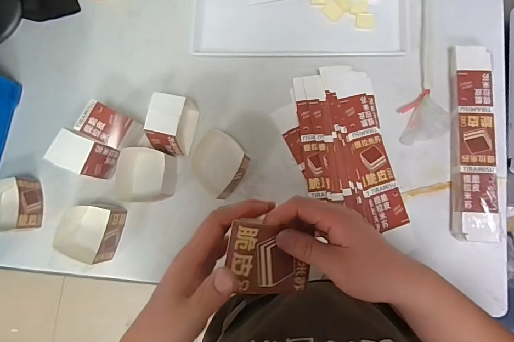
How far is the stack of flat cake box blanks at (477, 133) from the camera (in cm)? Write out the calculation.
Edges: (473, 46), (476, 241)
Physical size ≈ 35.5 cm
Apparent size = √((476 - 473)² + (241 - 46)²) = 195 px
Focal length ≈ 340 px
Distance from the camera = focal length · physical size / apparent size = 340 · 35.5 / 195 = 61.9 cm
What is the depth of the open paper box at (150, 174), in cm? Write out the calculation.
Edges: (114, 174), (177, 174)
Physical size ≈ 11.7 cm
Apparent size = 177 - 114 = 63 px
Distance from the camera = focal length · physical size / apparent size = 340 · 11.7 / 63 = 63.1 cm
